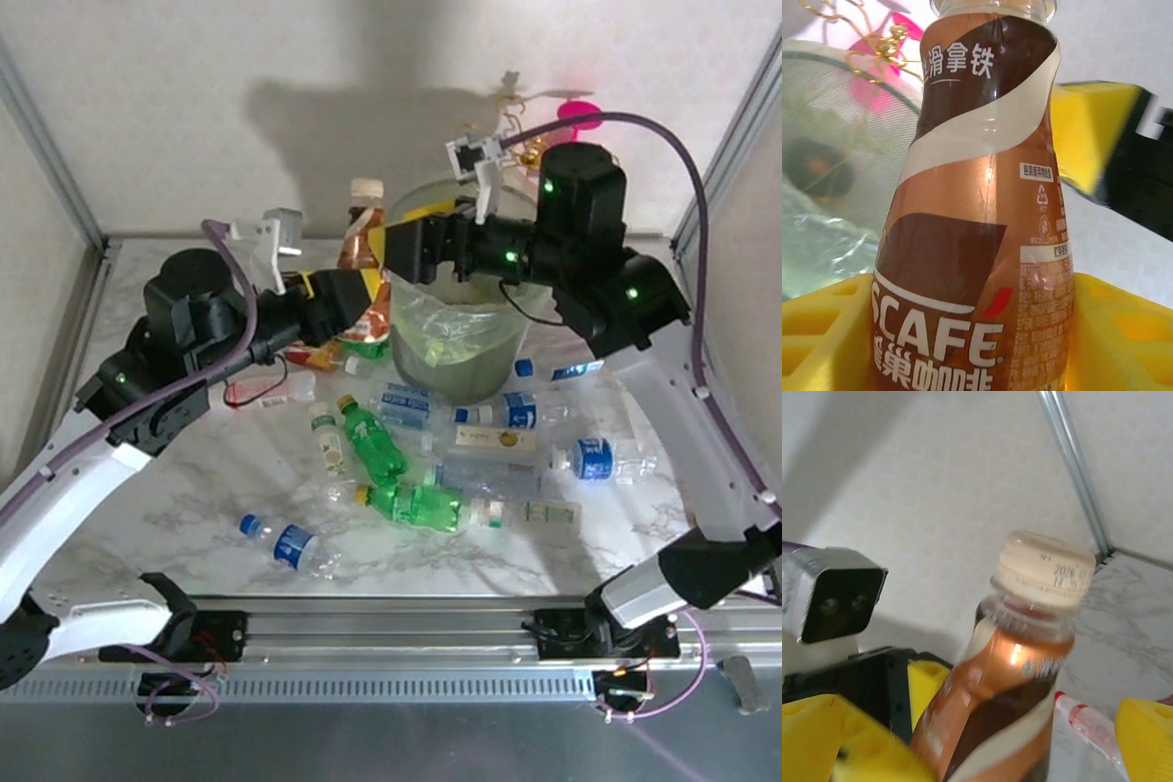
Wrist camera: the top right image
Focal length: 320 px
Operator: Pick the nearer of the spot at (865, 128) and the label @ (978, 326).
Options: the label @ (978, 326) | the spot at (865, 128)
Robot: the label @ (978, 326)
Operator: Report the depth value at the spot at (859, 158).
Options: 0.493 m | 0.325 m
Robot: 0.493 m
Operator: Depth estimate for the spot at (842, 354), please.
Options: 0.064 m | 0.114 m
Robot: 0.064 m
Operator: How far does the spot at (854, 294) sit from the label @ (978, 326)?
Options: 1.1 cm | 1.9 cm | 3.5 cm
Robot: 3.5 cm
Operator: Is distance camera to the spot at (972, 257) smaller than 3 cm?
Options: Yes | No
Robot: No
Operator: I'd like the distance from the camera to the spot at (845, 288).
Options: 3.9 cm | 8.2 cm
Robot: 8.2 cm
